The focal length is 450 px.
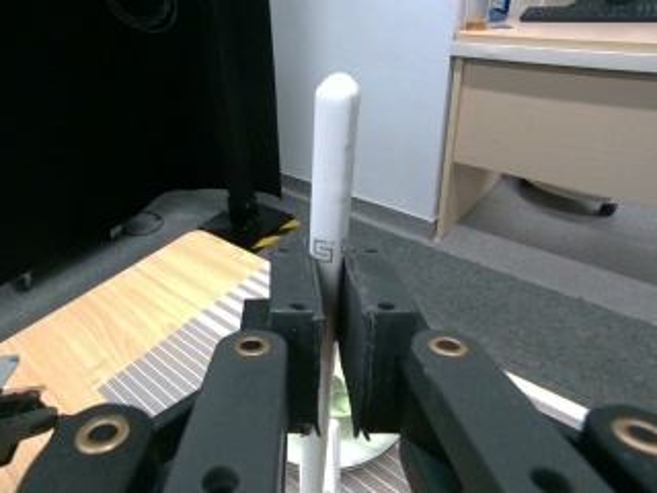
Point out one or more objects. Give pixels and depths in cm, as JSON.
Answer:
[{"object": "white chopstick", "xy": [331, 194], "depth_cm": 9.0}]

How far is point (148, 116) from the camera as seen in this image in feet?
5.26

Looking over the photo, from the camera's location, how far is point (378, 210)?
183.0cm

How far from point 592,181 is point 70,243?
1.73m

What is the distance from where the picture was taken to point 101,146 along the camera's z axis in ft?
4.95

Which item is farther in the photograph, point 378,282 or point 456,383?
point 378,282

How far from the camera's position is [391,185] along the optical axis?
5.739 ft

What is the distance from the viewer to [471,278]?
1.54 metres

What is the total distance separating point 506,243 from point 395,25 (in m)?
0.85

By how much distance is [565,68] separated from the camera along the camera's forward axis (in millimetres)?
1238

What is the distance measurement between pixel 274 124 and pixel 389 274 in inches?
60.82

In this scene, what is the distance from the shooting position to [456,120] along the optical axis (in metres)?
1.49

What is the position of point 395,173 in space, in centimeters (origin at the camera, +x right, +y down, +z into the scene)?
(24.8, -27.5, 171.3)

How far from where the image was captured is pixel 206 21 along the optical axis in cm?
139.5

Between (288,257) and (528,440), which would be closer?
(528,440)

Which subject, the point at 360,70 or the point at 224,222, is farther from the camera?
the point at 224,222

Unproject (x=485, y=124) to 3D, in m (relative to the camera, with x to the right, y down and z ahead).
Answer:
(0.486, -0.382, 1.440)

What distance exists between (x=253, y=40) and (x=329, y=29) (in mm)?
316
